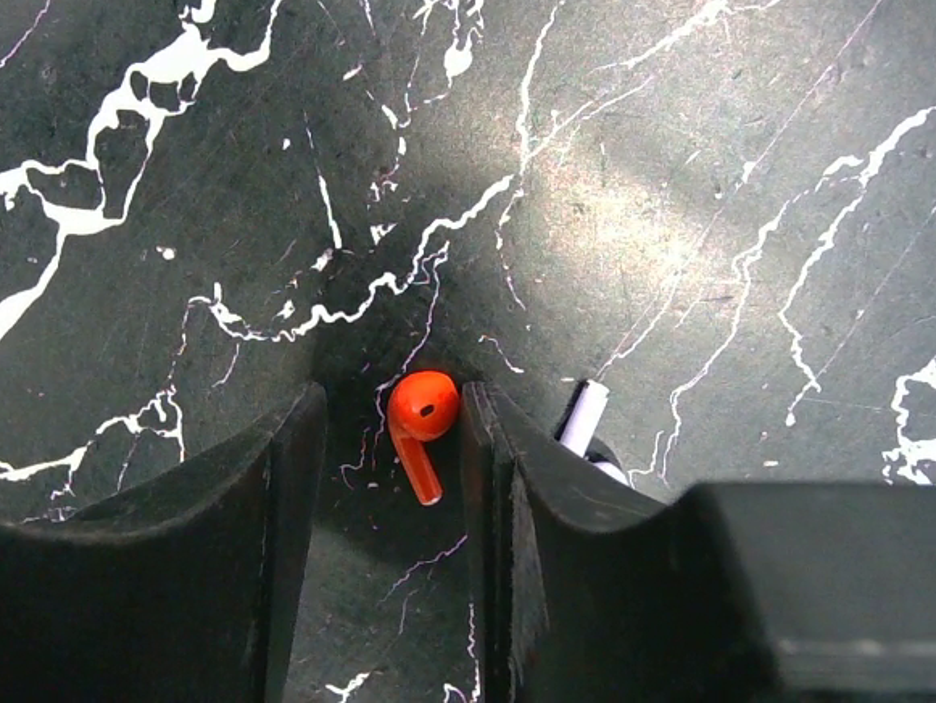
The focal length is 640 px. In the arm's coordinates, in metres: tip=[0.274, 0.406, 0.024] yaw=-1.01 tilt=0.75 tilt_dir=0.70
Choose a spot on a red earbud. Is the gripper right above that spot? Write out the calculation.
Red earbud: pixel (422, 413)
Where the gripper would land: (392, 392)
Offset right in the image ≈ 0.007 m
Offset up in the image ≈ -0.004 m
Image right, in the arm's axes = (cos(yaw), sin(yaw)) = (cos(-1.01), sin(-1.01)) = (0.532, -0.847)
Image up, in the arm's axes = (-sin(yaw), cos(yaw)) = (0.847, 0.532)
Move = offset right × image right + offset up × image up = 0.007 × (0.532, -0.847) + (-0.004) × (0.847, 0.532) = (0.000, -0.008) m
Target = tip + move = (0.274, 0.406) + (0.000, -0.008) = (0.274, 0.398) m
Length of the move = √(0.000² + (-0.008)²) = 0.008 m
Lined up (within 0.02 m)? 0.008 < 0.02, so yes
